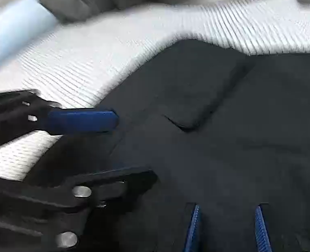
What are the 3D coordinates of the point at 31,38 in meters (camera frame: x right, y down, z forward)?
(-0.409, -0.273, 0.687)

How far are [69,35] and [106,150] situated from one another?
535 mm

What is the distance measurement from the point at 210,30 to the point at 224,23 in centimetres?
3.8

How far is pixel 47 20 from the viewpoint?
27.66 inches

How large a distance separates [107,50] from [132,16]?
0.179 meters

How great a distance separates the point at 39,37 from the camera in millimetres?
705

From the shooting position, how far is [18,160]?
0.291 meters

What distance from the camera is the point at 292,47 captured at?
12.77 inches

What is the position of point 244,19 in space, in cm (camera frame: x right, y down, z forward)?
(16.1, -21.1, 42.9)

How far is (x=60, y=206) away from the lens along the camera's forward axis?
110 mm

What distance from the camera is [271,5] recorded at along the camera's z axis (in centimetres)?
45.8

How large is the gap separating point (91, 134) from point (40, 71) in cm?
38.5

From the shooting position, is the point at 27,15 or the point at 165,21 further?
the point at 27,15

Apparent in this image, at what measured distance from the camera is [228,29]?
0.407 meters

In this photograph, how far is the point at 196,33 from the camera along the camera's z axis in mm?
418
